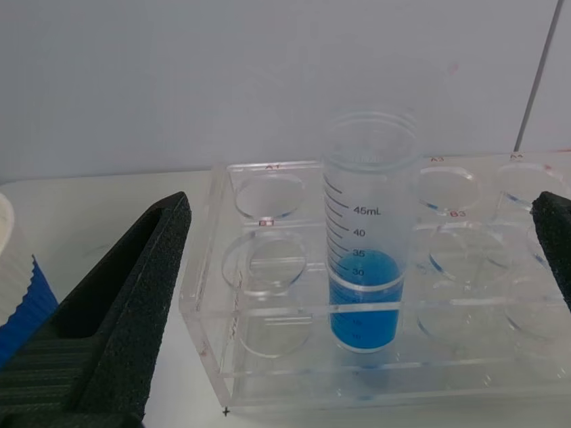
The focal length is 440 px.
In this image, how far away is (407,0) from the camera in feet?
0.804

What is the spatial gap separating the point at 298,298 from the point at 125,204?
6.30 inches

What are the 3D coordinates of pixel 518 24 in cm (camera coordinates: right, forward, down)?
(14.0, 24.9, -11.4)

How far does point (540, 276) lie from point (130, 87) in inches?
10.77

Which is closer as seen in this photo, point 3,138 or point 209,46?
point 209,46

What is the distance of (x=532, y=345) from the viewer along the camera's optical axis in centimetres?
20.1

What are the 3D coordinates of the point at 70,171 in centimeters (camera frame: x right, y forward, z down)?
(-16.1, 34.6, -3.2)

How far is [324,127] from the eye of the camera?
0.304m

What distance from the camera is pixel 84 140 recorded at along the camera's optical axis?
32.5 cm

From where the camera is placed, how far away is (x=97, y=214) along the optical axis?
12.60 inches

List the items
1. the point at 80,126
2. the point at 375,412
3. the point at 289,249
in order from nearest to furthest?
the point at 375,412 → the point at 289,249 → the point at 80,126

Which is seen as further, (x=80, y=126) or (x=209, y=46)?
(x=80, y=126)

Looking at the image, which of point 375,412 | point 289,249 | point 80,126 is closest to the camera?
point 375,412

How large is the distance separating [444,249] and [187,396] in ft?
0.510

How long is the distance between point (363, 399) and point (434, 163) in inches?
6.90

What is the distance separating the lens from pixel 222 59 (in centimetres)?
27.7

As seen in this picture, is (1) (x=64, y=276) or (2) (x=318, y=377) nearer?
(2) (x=318, y=377)

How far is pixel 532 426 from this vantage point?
0.179m

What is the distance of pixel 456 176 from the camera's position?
0.287m

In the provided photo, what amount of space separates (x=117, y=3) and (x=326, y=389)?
0.785 feet

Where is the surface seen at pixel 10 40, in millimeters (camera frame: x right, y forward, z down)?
(-165, 278, -105)

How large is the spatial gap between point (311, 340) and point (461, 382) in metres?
0.074

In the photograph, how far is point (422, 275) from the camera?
0.767 ft
